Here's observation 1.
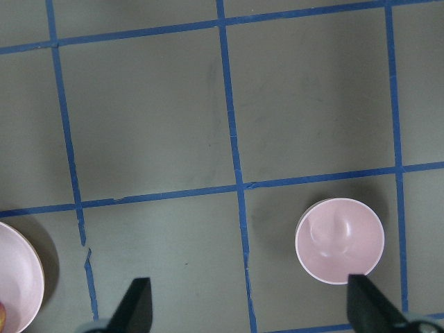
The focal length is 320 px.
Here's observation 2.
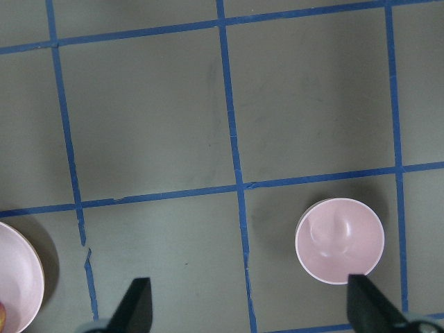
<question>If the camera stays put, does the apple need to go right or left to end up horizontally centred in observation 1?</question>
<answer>Right.</answer>
